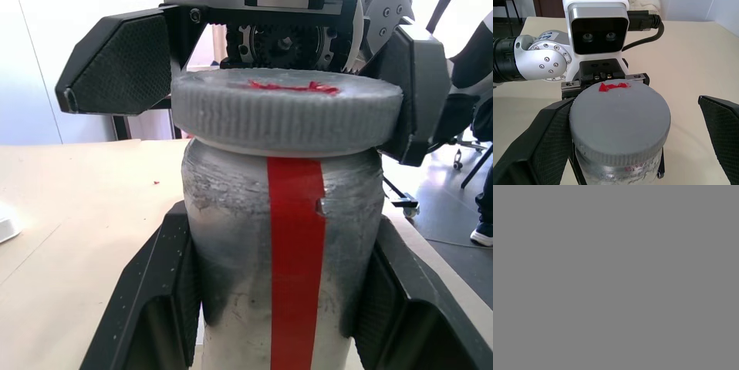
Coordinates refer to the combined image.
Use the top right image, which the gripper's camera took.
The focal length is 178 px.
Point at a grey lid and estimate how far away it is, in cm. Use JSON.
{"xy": [620, 125], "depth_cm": 7.9}
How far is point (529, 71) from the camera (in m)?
0.212
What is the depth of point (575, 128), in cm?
7.7
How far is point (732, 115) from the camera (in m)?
0.073
